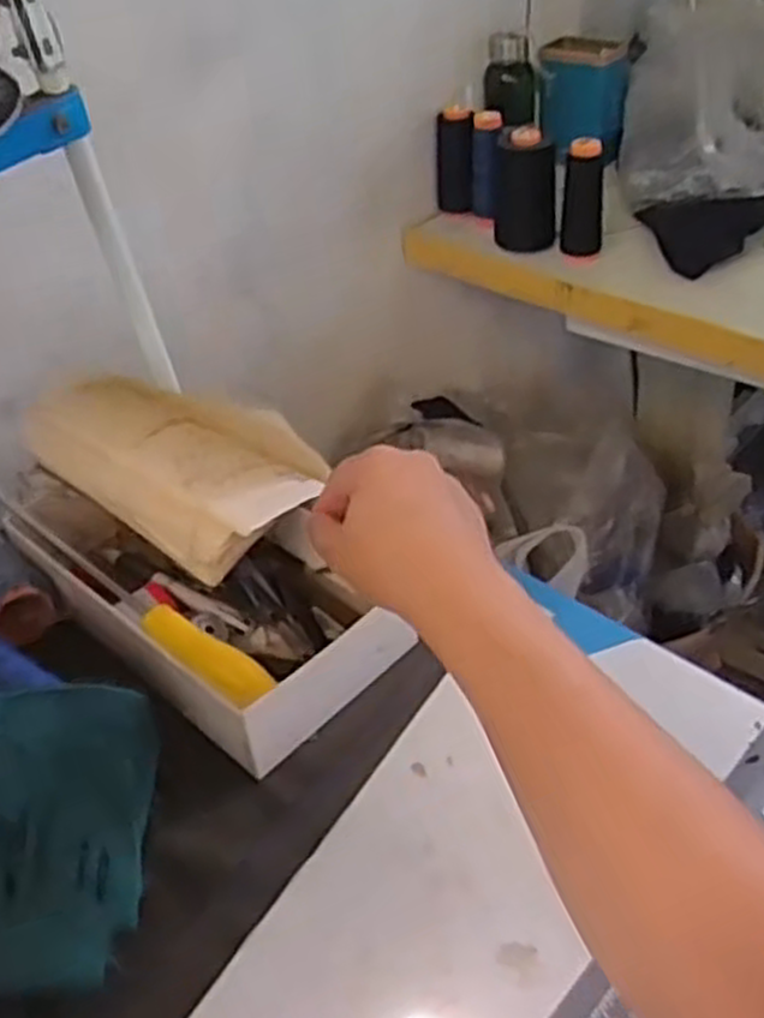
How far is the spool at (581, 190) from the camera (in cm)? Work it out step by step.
Edges: (583, 137), (580, 258)
Physical size ~ 11.7 cm
Size in the image = sqrt((583 - 580)**2 + (258 - 137)**2) = 121 px
Focal length ~ 960 px
Distance from the camera = focal length * physical size / size in the image = 960 * 11.7 / 121 = 92.8 cm
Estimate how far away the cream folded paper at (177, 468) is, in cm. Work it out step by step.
Edges: (51, 389), (258, 539)
Physical size ~ 16.7 cm
Size in the image = sqrt((258 - 51)**2 + (539 - 389)**2) = 256 px
Distance from the camera = focal length * physical size / size in the image = 960 * 16.7 / 256 = 62.6 cm
